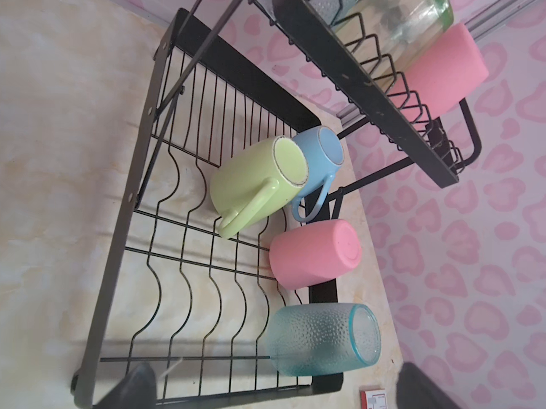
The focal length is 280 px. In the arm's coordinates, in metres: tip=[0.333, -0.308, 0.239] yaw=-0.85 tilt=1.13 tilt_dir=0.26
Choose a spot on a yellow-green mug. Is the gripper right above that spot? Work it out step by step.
Yellow-green mug: at (257, 181)
Going straight down, the gripper lands at: (97, 375)
Error right in the image ≈ 0.087 m
Error up in the image ≈ 0.174 m
Image right, in the arm's axes = (cos(yaw), sin(yaw)) = (cos(-0.85), sin(-0.85)) = (0.660, -0.751)
Image up, in the arm's axes = (-sin(yaw), cos(yaw)) = (0.751, 0.660)
Move = error right × image right + error up × image up = 0.087 × (0.660, -0.751) + 0.174 × (0.751, 0.660) = (0.188, 0.050) m
New position = tip + move = (0.333, -0.308) + (0.188, 0.050) = (0.521, -0.258) m
Length of the move = √(0.188² + 0.050²) = 0.195 m
Lined up (within 0.02 m)? 0.195 ≥ 0.02, so no
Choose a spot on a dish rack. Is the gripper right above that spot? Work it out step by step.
Dish rack: at (198, 278)
Going straight down, the gripper lands at: (97, 375)
Error right in the image ≈ 0.078 m
Error up in the image ≈ 0.091 m
Image right, in the arm's axes = (cos(yaw), sin(yaw)) = (cos(-0.85), sin(-0.85)) = (0.660, -0.751)
Image up, in the arm's axes = (-sin(yaw), cos(yaw)) = (0.751, 0.660)
Move = error right × image right + error up × image up = 0.078 × (0.660, -0.751) + 0.091 × (0.751, 0.660) = (0.120, 0.001) m
New position = tip + move = (0.333, -0.308) + (0.120, 0.001) = (0.453, -0.307) m
Length of the move = √(0.120² + 0.001²) = 0.120 m
Lined up (within 0.02 m)? 0.120 ≥ 0.02, so no
